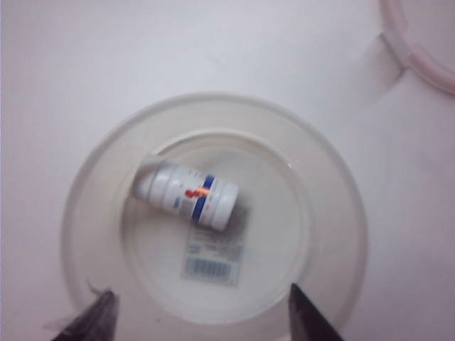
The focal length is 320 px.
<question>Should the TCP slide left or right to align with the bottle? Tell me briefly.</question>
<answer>With the gripper as reference, the bottle sits to the left.</answer>
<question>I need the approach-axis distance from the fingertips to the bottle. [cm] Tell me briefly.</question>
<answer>Measured along the approach axis, the fingertips are short of the bottle by 9.9 centimetres.</answer>
